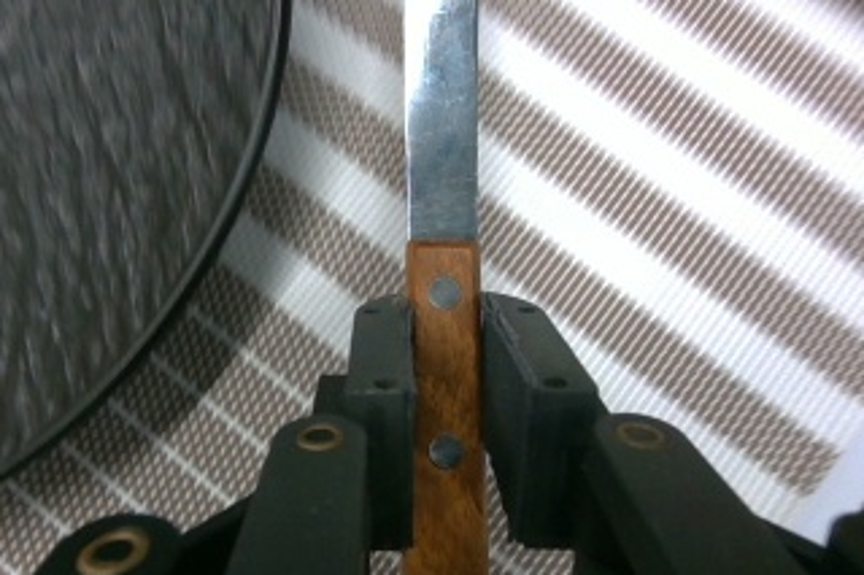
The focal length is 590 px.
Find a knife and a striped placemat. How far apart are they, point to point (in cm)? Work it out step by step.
Knife: pixel (446, 557), depth ≈ 8.8 cm
Striped placemat: pixel (724, 120), depth ≈ 12.3 cm
Gap across the image ≈ 9.9 cm
Depth gap = 12.3 − 8.8 = 3.5 cm
Distance = √(gap across the image² + depth gap²) = √(9.9² + 3.5²) = 10.5 cm
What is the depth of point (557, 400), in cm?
7.1
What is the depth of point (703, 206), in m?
0.121
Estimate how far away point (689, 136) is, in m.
0.122
